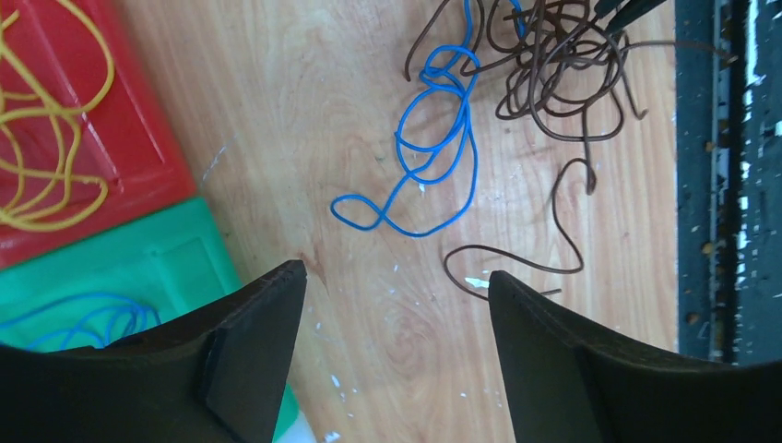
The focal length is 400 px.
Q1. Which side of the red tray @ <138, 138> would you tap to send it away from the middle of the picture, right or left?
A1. right

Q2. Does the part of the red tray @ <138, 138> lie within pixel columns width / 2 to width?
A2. no

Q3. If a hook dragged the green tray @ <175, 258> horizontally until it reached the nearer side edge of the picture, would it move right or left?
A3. left

